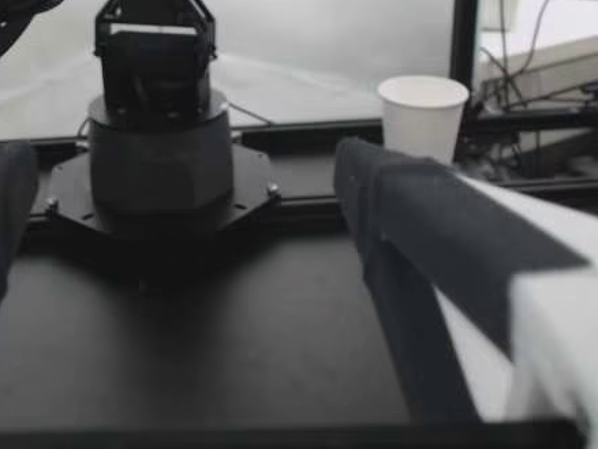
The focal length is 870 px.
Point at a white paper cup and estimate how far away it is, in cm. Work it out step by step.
Pixel: (419, 113)
Opposite edges: (381, 104), (459, 124)
Span in pixels = √((459 - 381)² + (124 - 104)²) = 81 px
Actual span ≈ 6.7 cm
Depth = focal length × actual span / span in pixels = 870 × 6.7 / 81 = 72.0 cm
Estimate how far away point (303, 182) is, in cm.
76.4
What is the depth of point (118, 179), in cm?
68.7
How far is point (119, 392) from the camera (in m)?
0.527
